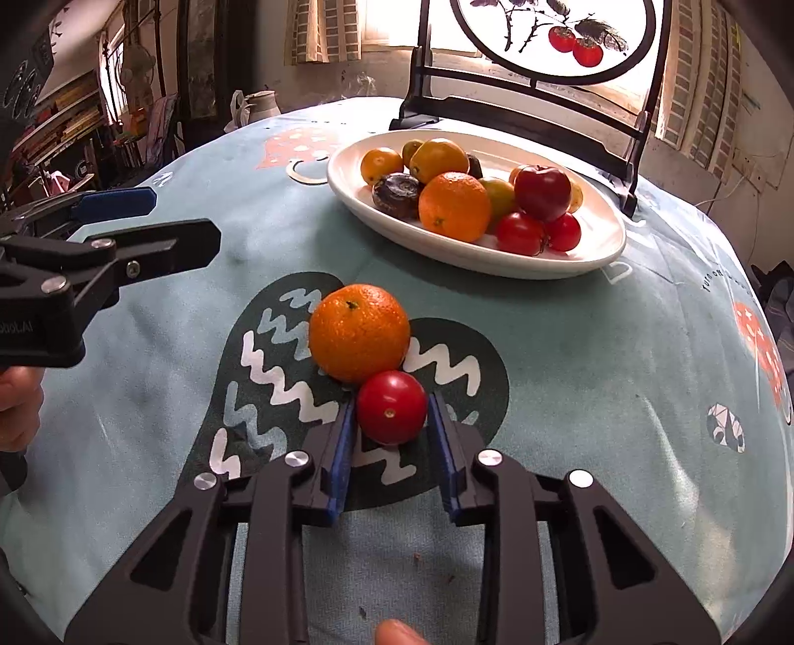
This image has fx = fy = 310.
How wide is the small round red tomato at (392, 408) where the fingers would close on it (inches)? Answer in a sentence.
The width of the small round red tomato at (392, 408) is 1.0 inches.

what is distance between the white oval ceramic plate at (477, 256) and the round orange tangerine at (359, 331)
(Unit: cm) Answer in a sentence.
Measured in 3D, the distance from the white oval ceramic plate at (477, 256) to the round orange tangerine at (359, 331) is 7.1 centimeters.

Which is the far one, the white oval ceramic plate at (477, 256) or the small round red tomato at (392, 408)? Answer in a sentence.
Of the pair the white oval ceramic plate at (477, 256) and the small round red tomato at (392, 408), the one farther out is the white oval ceramic plate.

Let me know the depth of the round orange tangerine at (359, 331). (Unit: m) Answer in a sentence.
In this image, the depth of the round orange tangerine at (359, 331) is roughly 0.117 meters.

